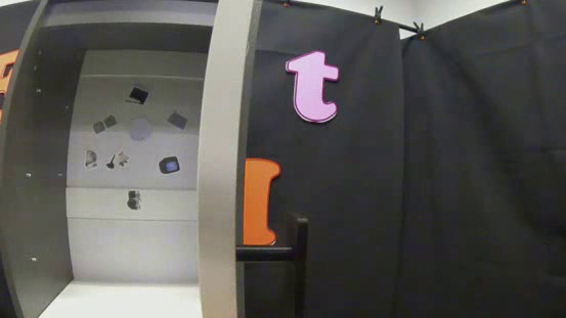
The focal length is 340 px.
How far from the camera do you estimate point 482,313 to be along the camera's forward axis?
0.68 metres

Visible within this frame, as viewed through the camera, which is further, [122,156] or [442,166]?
[442,166]

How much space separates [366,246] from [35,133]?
0.94 metres

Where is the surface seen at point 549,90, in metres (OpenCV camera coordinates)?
(0.607, -0.213, 0.590)

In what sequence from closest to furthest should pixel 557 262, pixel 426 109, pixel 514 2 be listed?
pixel 557 262, pixel 514 2, pixel 426 109

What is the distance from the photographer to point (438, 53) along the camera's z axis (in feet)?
3.23

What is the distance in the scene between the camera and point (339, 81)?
40.71 inches

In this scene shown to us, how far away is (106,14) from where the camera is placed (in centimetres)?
44.1

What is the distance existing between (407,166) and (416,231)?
0.25 meters

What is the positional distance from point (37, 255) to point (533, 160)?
3.428ft

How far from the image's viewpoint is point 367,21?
1094 millimetres

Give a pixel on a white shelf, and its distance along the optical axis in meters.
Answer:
(121, 310), 0.481 meters

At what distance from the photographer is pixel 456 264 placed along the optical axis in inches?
31.49

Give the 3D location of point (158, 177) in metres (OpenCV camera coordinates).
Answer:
(-0.278, 0.040, 0.710)

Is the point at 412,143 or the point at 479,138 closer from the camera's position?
the point at 479,138

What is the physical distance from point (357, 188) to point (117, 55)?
31.23 inches

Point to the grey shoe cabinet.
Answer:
(31,228)

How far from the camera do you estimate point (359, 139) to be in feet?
3.33

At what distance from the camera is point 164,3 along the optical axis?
47.0 centimetres
